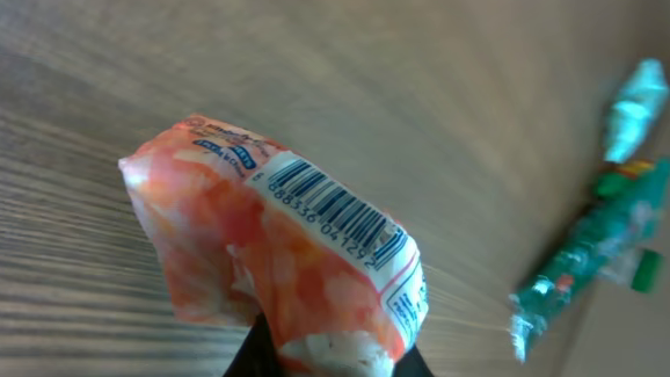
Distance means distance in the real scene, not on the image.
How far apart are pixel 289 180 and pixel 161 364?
0.115 m

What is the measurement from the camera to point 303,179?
2.82 inches

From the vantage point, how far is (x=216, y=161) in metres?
0.076

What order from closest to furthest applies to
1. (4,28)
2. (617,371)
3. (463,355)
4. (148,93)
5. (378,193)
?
(4,28)
(148,93)
(378,193)
(463,355)
(617,371)

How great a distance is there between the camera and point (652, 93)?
492mm

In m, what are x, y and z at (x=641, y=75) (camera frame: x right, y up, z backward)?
(0.407, 0.149, -0.488)

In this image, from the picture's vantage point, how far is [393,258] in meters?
0.064

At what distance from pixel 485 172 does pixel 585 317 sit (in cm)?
64.5

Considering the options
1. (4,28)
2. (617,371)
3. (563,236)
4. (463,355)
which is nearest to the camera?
(4,28)

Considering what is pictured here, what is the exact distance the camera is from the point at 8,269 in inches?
4.11

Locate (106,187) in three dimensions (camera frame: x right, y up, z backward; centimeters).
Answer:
(-7.0, 0.0, -11.5)

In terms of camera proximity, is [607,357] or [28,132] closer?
[28,132]

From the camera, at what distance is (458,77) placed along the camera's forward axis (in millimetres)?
225

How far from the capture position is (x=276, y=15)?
13.8cm

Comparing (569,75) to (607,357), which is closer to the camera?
(569,75)

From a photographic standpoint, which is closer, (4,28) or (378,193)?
(4,28)

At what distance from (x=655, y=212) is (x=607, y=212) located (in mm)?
109

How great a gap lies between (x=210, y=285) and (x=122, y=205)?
5.3 cm

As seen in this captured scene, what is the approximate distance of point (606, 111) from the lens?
0.463m

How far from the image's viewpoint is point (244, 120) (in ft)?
0.460

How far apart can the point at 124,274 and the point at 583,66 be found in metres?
0.424

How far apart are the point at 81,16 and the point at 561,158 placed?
0.420m

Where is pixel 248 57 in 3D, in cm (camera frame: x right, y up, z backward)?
(-3.1, 4.7, -13.5)
